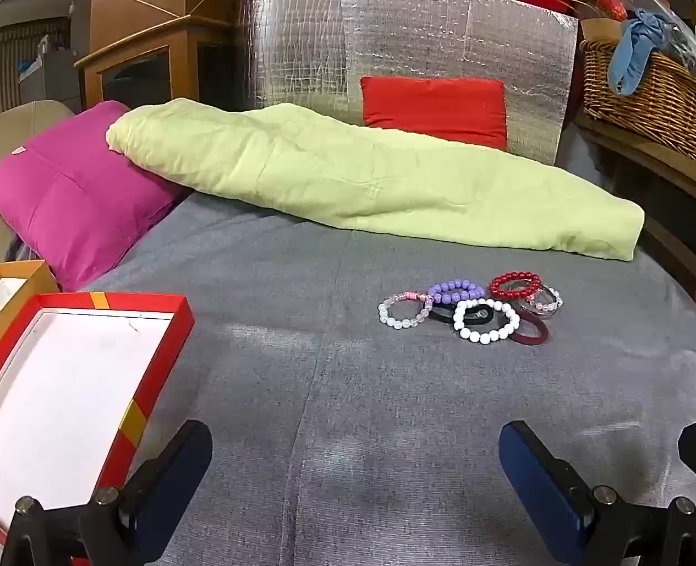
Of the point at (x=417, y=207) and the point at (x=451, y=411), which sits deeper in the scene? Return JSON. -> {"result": "point at (x=417, y=207)"}
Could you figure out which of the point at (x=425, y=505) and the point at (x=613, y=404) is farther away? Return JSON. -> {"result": "point at (x=613, y=404)"}
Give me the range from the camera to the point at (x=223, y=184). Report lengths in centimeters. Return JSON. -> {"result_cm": 43.6}
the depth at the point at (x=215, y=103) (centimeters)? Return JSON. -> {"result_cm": 86.4}
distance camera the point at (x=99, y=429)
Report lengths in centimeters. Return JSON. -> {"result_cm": 19.2}
